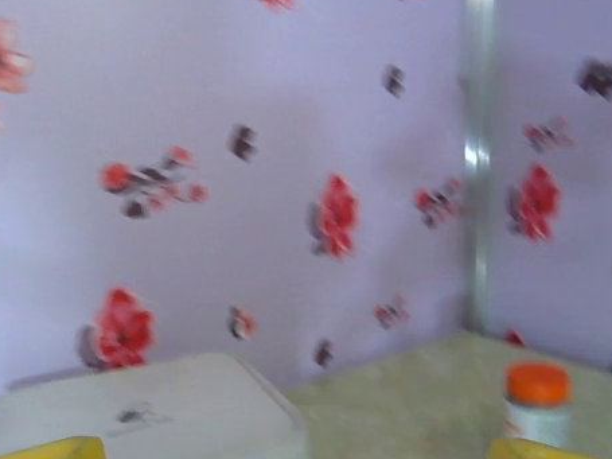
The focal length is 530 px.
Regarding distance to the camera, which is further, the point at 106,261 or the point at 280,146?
the point at 280,146

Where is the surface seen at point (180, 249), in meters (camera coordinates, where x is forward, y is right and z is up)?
(0.630, -0.150, -0.025)

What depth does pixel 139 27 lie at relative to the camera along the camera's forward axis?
0.586m

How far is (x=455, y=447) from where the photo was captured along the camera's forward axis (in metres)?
0.541

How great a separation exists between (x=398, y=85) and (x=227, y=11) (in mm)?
285

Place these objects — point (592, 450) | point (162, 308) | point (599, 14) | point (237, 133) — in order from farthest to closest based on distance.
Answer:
point (599, 14)
point (237, 133)
point (162, 308)
point (592, 450)

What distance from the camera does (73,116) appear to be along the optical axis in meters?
0.552

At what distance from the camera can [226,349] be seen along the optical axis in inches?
26.49

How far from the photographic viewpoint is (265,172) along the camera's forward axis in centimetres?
68.8

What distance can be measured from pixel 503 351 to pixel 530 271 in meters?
0.141

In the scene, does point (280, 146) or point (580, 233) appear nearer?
point (280, 146)

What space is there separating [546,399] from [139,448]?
1.102ft

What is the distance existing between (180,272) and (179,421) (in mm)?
234

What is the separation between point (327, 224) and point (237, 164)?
0.532 ft

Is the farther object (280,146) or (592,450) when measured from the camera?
(280,146)

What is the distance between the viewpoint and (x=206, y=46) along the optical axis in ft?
2.072

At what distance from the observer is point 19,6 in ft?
1.702

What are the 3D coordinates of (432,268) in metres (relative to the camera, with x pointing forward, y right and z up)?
(0.880, 0.209, -0.065)

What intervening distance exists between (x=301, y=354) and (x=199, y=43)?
0.427 meters

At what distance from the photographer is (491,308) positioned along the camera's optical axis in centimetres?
91.6

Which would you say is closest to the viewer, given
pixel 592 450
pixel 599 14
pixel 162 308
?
pixel 592 450

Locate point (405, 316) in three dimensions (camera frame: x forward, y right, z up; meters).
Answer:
(0.852, 0.160, -0.142)

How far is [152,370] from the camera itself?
21.20 inches
